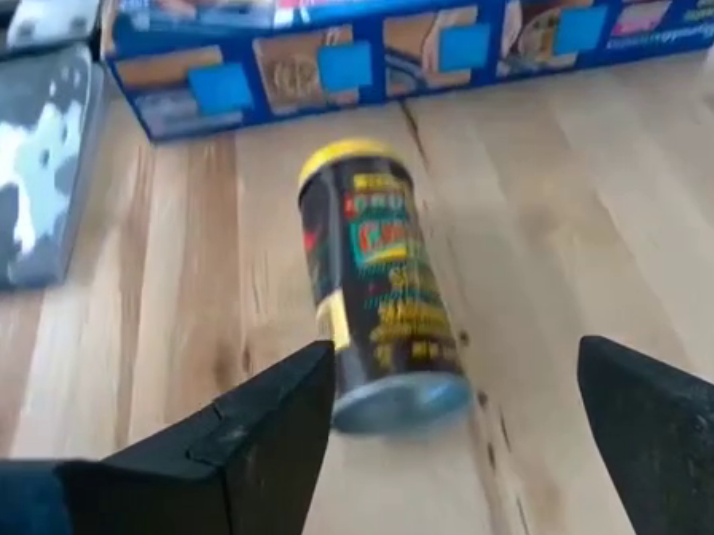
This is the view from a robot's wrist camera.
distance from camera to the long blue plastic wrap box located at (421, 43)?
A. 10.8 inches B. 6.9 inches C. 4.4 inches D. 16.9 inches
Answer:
A.
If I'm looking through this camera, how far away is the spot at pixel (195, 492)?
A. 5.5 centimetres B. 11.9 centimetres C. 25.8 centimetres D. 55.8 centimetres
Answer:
A.
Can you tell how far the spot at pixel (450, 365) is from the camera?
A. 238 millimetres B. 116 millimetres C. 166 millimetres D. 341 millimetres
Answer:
C.
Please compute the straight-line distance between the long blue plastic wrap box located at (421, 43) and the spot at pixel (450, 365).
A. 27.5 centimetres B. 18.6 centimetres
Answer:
B.
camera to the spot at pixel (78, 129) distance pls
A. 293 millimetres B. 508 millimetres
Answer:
A.
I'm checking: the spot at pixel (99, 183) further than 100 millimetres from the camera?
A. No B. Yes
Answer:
B.
